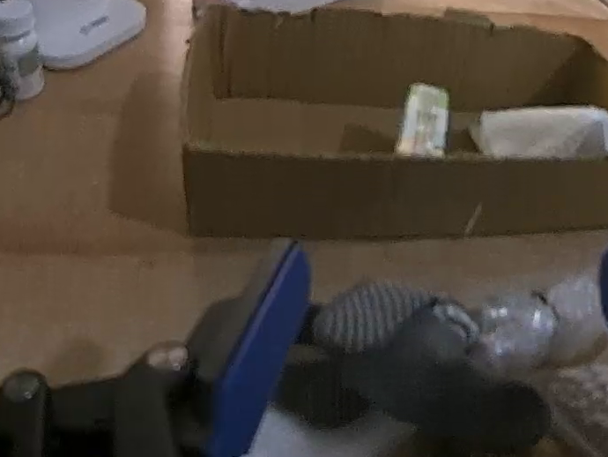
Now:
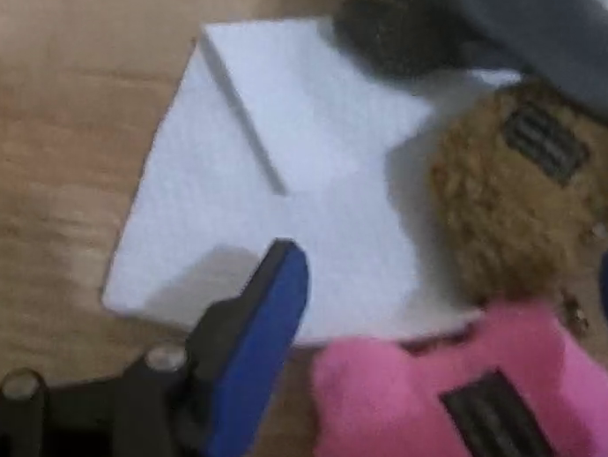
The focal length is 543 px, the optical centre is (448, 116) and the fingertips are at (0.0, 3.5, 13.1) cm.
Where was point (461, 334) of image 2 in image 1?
out of view
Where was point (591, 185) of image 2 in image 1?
out of view
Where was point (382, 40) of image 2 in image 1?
[315, 400]
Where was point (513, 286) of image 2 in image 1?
out of view
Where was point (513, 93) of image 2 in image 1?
[430, 444]
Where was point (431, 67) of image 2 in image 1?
[359, 415]
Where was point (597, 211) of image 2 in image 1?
out of view
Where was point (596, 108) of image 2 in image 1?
[498, 445]
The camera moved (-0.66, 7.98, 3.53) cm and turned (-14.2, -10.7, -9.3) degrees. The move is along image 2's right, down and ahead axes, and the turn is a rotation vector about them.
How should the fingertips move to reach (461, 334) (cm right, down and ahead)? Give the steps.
Match in image 1: out of view, so can't triangulate
Estimated depth ≈ 12.4 cm
Right of the camera ≈ 0.3 cm
Down from the camera ≈ 5.3 cm
Offset = (right, down, depth) − fingertips = (0.3, 5.3, 12.4) − (0.0, 3.5, 13.1) = (0.3, 1.8, -0.7) cm
Between the fingers? maybe
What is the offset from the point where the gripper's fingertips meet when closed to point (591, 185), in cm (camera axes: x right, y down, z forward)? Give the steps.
Match in image 1: out of view, so can't triangulate
Estimated depth ≈ 14.7 cm
Right of the camera = (x − centre x) × depth / focal length = (591 − 448) × 14.7 / 543 = 3.9 cm
Down from the camera = (y − centre y) × depth / focal length = (185 − 116) × 14.7 / 543 = 1.9 cm
Offset = (right, down, depth) − fingertips = (3.9, 1.9, 14.7) − (0.0, 3.5, 13.1) = (3.9, -1.6, 1.6) cm
Between the fingers? no
